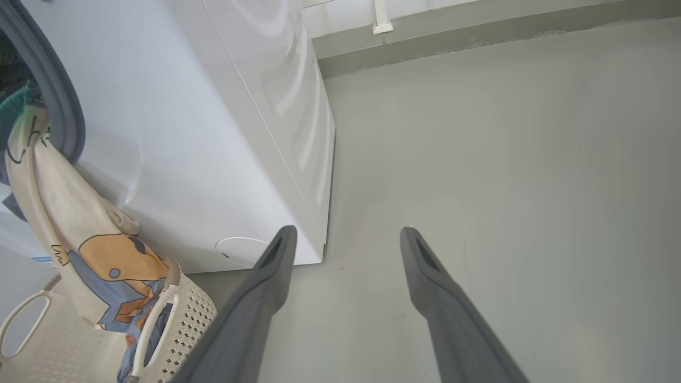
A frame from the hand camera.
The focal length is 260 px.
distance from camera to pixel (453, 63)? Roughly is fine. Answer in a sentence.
The camera is 31 inches from pixel (453, 63).
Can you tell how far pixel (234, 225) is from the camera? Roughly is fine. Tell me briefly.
Somewhere near 14 inches.
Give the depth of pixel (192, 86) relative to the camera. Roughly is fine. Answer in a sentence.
I'd estimate 8 inches.
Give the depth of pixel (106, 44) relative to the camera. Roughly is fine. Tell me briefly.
Maybe 7 inches.
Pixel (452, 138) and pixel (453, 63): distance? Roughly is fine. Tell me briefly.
About 14 inches.
